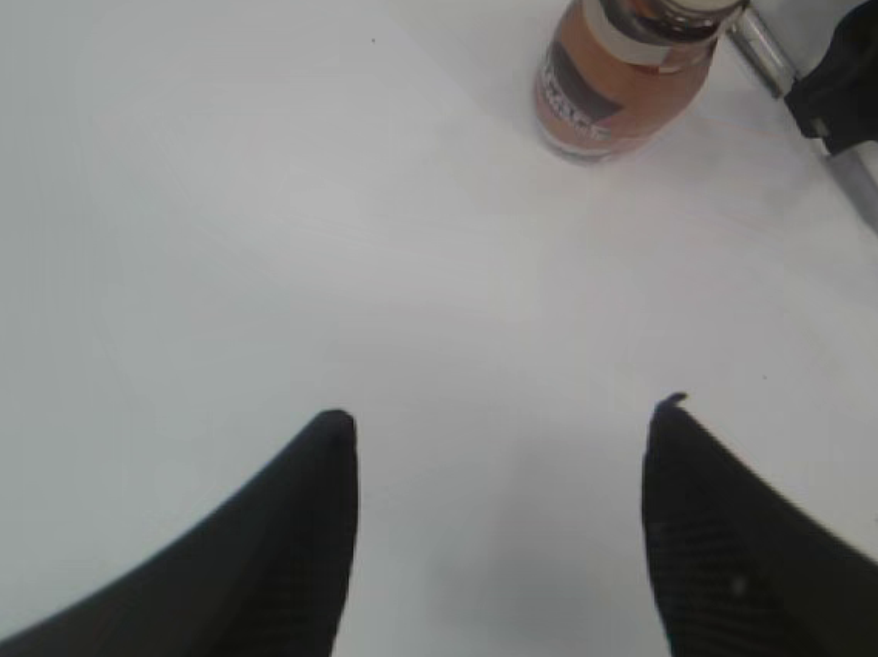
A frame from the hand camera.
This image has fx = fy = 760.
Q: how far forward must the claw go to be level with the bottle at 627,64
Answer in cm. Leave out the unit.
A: 15.0
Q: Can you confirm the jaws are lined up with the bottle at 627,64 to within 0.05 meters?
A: Nope
